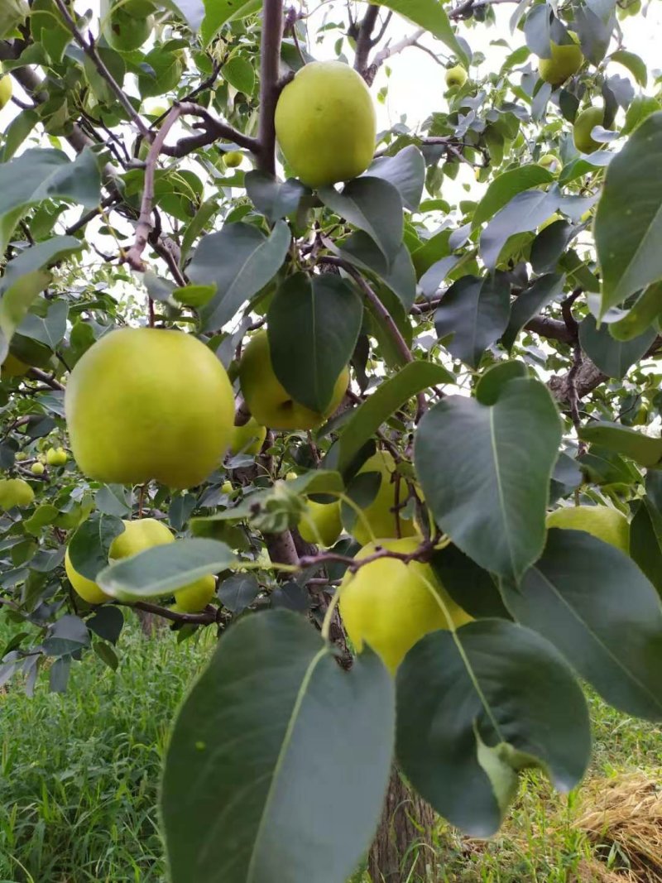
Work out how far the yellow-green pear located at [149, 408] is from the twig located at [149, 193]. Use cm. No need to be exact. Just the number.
11
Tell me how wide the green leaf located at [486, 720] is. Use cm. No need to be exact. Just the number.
8
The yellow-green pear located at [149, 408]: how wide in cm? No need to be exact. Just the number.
8
